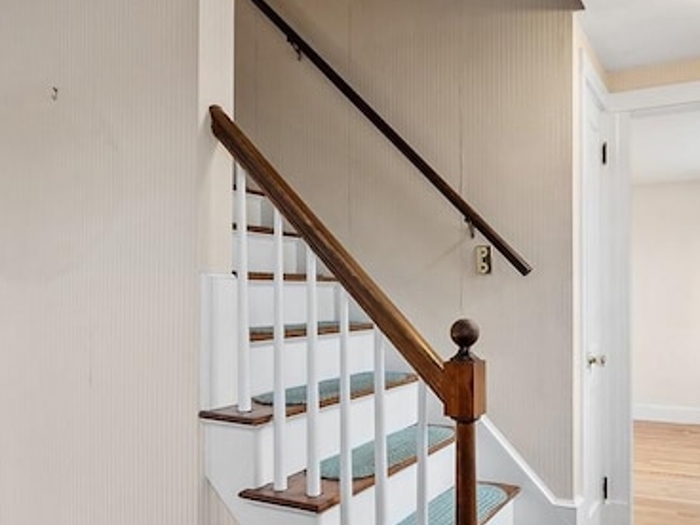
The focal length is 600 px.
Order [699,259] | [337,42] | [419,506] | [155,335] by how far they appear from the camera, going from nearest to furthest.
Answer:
[419,506] → [155,335] → [337,42] → [699,259]

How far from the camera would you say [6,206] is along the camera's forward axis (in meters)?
2.29

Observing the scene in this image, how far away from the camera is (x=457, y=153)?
2466 millimetres

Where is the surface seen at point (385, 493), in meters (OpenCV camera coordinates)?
(0.09, 0.58, 1.45)

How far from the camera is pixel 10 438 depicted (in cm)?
221

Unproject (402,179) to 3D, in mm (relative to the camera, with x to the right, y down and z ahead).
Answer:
(236, -350, 2579)

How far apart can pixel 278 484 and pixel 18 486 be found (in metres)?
1.07

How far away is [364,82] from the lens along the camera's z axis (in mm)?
2724

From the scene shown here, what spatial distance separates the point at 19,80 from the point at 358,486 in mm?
1789

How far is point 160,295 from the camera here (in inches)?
73.6

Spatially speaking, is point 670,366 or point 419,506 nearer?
point 419,506

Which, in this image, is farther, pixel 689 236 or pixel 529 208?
pixel 689 236

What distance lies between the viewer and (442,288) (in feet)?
8.09

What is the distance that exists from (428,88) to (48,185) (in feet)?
4.79

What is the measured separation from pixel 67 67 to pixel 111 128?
30 cm

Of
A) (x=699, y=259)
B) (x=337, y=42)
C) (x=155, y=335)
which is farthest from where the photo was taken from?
(x=699, y=259)

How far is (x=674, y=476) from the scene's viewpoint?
3573 mm

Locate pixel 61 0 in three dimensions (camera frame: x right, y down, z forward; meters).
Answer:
(-0.92, -0.84, 2.17)

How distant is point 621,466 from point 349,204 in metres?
1.76

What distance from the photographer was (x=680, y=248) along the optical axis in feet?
17.3

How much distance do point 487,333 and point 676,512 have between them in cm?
169

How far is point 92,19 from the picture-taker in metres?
2.09
